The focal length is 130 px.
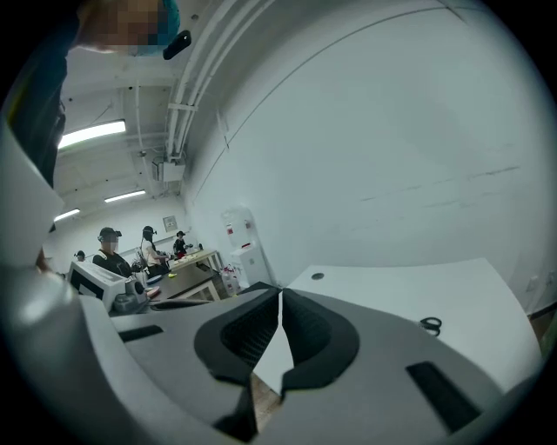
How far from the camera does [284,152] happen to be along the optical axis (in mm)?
957

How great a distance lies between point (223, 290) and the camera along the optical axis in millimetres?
2415

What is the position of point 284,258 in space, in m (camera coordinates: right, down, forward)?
(0.054, 0.362, 1.282)

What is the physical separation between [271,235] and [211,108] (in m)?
2.181

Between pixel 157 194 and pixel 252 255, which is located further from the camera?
pixel 157 194

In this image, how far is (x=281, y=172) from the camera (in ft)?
3.374

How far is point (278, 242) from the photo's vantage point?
4.219ft

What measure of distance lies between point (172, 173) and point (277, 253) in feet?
10.630

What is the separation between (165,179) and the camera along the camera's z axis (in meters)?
2.675

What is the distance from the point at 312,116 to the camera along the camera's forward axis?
0.718 m

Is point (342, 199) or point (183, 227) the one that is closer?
point (342, 199)

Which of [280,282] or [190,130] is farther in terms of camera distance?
[190,130]

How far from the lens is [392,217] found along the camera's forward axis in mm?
585

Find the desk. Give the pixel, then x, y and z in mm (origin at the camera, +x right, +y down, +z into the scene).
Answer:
[392, 295], at (391, 253, 331)

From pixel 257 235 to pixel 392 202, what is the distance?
50.78 inches

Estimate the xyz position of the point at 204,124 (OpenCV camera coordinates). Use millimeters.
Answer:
(-1284, -1705, 1805)

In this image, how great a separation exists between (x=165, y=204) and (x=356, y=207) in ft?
19.716

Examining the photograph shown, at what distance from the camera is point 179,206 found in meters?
4.569

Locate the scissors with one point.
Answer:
[429,325]
